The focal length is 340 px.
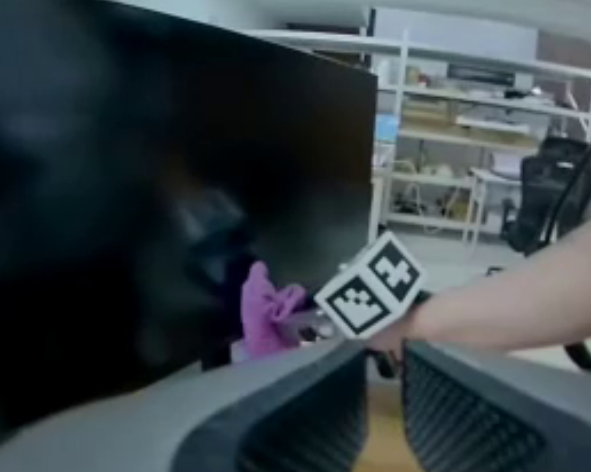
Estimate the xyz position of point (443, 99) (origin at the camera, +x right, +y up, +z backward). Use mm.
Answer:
(1255, 1162, -2620)

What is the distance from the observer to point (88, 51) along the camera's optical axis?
224mm

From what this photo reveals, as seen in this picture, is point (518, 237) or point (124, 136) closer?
point (124, 136)

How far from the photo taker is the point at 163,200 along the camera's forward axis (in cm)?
31.0

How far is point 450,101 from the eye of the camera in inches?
103.75

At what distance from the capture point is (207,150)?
32.5 cm

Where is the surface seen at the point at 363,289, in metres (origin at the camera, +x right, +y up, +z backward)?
(0.059, -0.049, -0.305)

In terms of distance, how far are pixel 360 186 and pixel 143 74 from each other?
355mm

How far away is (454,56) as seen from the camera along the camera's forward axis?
2.578 m

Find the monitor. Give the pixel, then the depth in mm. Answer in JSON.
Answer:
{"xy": [104, 189], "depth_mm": 269}

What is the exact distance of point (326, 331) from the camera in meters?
0.353

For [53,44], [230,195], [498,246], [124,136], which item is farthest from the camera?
[498,246]

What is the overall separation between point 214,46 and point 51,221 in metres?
0.201

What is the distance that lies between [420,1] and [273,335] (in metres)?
3.570

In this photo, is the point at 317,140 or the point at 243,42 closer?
the point at 243,42

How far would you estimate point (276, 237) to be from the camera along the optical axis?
0.425 metres

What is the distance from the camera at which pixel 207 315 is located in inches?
15.03

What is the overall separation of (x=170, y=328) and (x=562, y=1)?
4.049m
